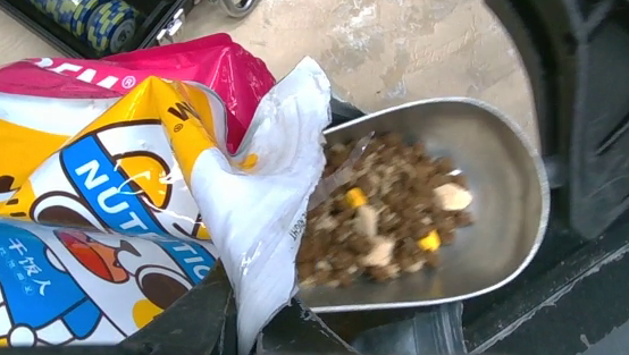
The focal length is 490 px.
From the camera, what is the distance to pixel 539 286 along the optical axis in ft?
1.326

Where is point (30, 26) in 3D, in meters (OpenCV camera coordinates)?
(-0.192, -0.102, 0.313)

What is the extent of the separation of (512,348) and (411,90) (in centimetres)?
21.7

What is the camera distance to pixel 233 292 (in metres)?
0.101

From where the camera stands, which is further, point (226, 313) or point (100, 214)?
point (100, 214)

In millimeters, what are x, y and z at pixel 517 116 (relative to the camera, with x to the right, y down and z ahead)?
(168, -51, 419)

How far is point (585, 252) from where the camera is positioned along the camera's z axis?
0.416 metres

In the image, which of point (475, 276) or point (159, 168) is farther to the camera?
point (475, 276)

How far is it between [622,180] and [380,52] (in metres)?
0.229

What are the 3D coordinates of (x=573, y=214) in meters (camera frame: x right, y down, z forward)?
(0.107, 0.015, 0.209)

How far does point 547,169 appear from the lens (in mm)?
222

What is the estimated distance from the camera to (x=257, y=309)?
0.301 feet

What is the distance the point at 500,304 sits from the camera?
395mm

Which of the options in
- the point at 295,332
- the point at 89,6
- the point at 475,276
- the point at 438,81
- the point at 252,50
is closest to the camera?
the point at 295,332

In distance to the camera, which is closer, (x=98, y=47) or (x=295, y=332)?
(x=295, y=332)

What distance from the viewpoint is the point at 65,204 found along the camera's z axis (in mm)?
139

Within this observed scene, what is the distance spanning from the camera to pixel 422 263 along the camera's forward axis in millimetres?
230

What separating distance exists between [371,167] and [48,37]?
0.245 m

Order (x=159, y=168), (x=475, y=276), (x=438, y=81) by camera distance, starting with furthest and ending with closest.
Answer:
(x=438, y=81) → (x=475, y=276) → (x=159, y=168)

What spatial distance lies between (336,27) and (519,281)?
0.250 metres

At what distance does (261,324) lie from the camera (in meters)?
0.086

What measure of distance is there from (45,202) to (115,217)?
0.024 metres

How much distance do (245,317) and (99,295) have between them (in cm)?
9.3
